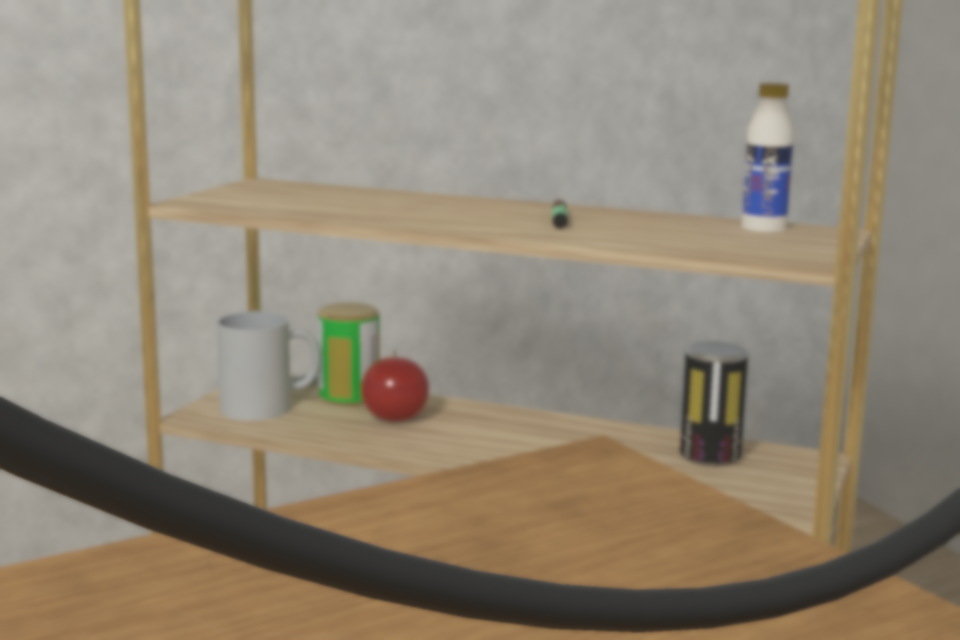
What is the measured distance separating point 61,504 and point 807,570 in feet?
8.190

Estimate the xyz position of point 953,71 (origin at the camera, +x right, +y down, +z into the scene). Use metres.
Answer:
(1.023, -0.537, 2.878)

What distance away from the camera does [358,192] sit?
1559 mm

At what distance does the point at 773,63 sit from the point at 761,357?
706mm

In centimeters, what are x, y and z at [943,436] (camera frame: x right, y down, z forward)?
(104.6, 26.3, 300.8)

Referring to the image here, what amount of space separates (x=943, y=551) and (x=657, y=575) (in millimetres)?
2465

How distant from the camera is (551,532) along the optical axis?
815 millimetres

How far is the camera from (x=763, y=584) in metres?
0.339

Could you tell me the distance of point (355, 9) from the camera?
2639 millimetres

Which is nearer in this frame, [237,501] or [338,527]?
[237,501]

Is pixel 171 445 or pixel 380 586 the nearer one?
pixel 380 586

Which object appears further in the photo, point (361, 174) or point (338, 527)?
point (361, 174)

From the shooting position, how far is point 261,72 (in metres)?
2.597

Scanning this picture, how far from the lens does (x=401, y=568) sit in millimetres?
265

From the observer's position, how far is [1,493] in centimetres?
260.0

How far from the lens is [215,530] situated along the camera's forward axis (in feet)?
0.778

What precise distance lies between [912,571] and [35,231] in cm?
195.7

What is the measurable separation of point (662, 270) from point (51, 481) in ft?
9.508

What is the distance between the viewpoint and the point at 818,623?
0.707m

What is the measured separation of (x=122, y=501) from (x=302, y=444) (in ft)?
4.071

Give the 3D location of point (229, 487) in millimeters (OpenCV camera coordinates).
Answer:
(-523, 350, 2784)

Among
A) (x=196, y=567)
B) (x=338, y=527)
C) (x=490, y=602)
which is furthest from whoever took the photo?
(x=338, y=527)

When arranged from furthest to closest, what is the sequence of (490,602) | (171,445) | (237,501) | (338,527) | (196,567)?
(171,445) → (338,527) → (196,567) → (490,602) → (237,501)
